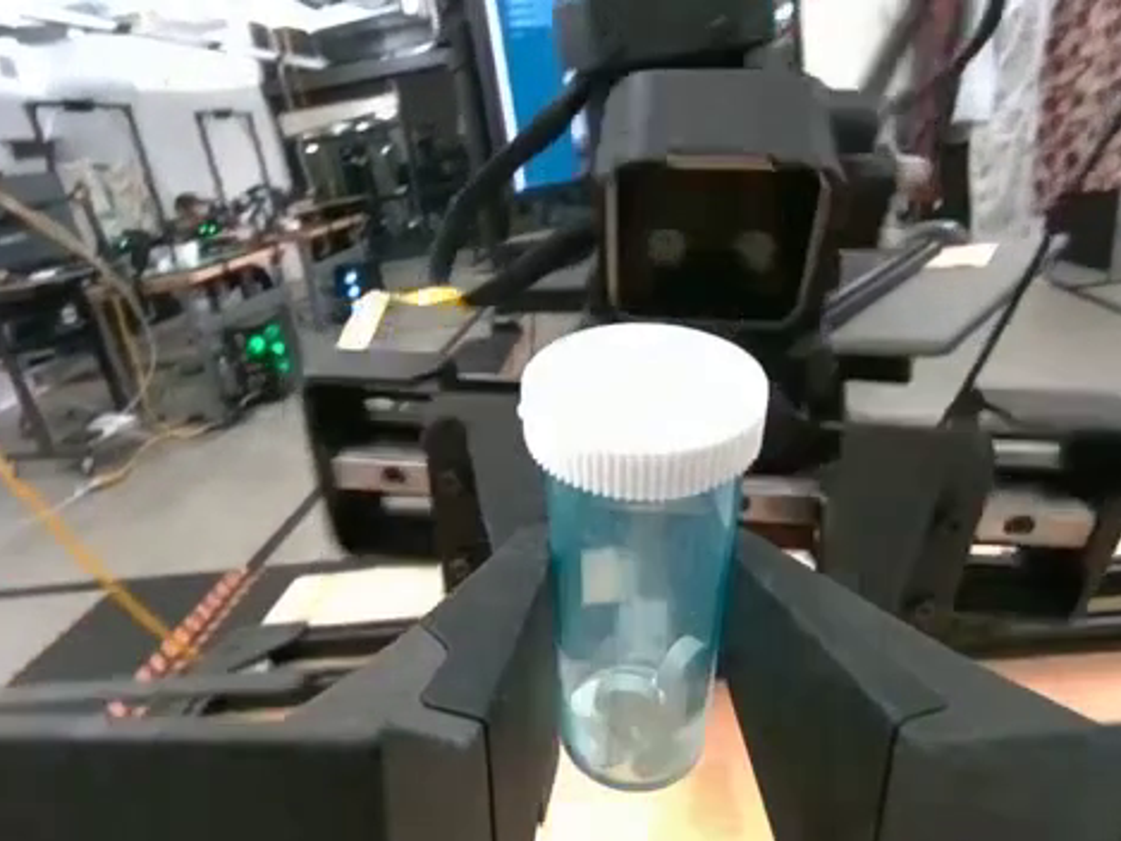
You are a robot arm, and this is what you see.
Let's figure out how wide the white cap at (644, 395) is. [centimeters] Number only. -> 2.5
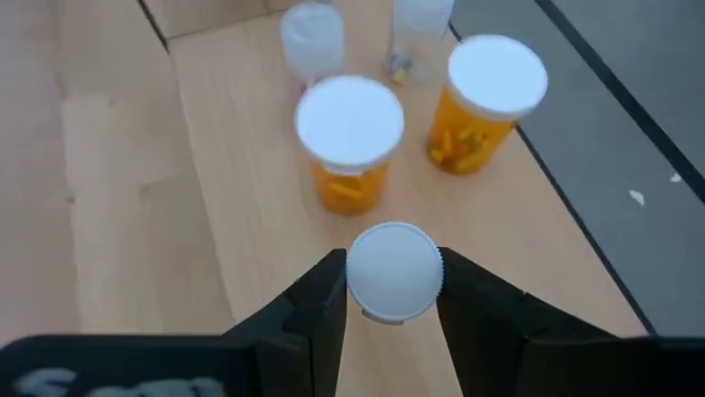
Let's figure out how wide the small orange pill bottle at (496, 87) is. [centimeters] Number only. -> 4.1
